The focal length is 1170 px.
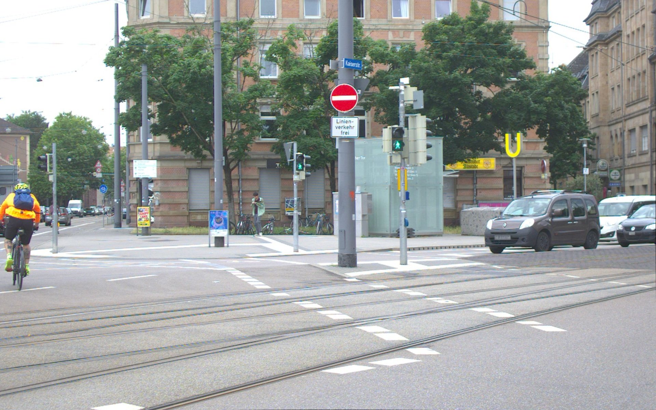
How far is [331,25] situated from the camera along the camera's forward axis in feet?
222

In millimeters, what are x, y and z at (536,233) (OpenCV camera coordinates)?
(5932, 927, 32966)

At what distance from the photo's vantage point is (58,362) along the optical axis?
34.3 feet

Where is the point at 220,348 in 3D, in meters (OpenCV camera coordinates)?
(-1.02, 1.43, 11.42)

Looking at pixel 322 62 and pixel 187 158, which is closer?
pixel 322 62

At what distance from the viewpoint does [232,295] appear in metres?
18.3

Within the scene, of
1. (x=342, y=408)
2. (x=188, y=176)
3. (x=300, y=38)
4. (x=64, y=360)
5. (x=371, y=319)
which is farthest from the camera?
(x=188, y=176)

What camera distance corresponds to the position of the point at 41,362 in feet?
33.9

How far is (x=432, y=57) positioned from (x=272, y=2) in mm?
15214

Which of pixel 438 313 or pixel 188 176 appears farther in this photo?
pixel 188 176

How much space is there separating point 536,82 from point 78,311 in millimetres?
47025

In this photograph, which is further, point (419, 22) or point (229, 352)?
point (419, 22)

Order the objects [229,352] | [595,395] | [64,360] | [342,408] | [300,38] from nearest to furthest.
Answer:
1. [342,408]
2. [595,395]
3. [64,360]
4. [229,352]
5. [300,38]

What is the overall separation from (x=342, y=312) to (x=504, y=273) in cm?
924

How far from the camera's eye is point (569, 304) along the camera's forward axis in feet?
52.8

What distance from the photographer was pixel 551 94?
2335 inches

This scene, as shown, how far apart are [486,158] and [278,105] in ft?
41.0

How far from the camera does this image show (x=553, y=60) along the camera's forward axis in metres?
69.3

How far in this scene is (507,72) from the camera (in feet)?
191

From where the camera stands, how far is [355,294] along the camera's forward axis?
18.4m

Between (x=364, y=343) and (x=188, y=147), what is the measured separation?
55.7 meters

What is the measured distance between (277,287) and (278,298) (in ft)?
7.50

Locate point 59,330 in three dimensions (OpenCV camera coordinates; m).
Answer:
(-2.97, 1.44, 13.05)
